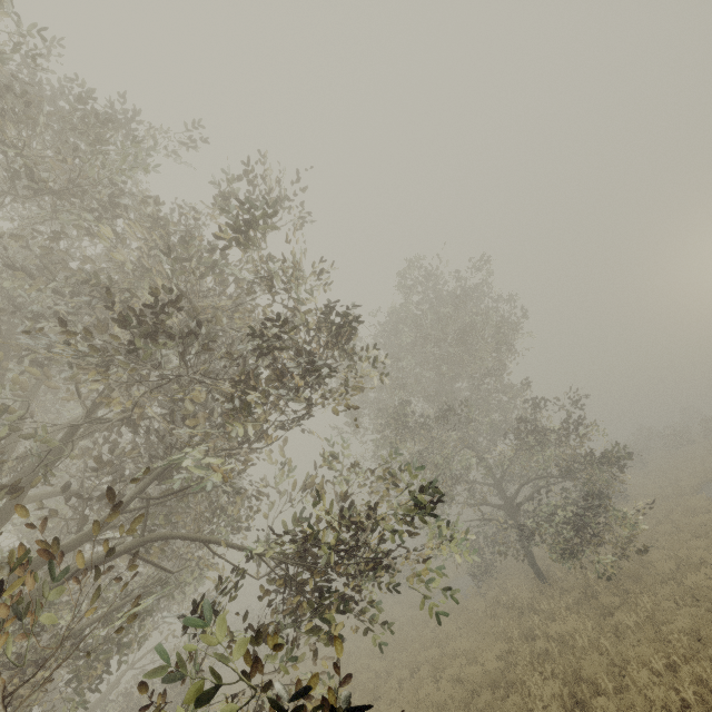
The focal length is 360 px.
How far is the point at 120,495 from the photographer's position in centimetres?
616

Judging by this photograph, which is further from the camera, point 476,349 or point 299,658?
point 476,349

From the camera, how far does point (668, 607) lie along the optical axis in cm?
1017

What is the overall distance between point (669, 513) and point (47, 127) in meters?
26.0

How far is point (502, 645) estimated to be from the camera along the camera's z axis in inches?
458

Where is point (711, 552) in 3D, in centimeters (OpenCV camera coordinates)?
(1155, 638, 1157)

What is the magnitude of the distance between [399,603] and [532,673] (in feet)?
51.5

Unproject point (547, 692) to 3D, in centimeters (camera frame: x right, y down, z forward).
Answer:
(451, 790, 836)

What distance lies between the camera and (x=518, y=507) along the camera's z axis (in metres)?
15.0

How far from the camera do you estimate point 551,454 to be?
1341cm

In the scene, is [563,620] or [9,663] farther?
[563,620]

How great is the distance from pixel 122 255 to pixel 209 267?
1657mm

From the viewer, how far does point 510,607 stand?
45.6ft

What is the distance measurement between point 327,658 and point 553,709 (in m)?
6.85

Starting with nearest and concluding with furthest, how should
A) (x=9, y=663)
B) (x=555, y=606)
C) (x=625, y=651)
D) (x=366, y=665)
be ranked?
(x=9, y=663) < (x=625, y=651) < (x=555, y=606) < (x=366, y=665)

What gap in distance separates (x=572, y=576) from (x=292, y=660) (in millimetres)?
14633

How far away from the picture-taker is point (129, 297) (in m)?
5.55

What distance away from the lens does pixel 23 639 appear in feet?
8.97

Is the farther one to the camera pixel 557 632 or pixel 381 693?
pixel 381 693

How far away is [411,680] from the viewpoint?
1295cm

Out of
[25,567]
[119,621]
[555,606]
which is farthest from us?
[555,606]

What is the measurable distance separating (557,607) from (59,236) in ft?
54.9
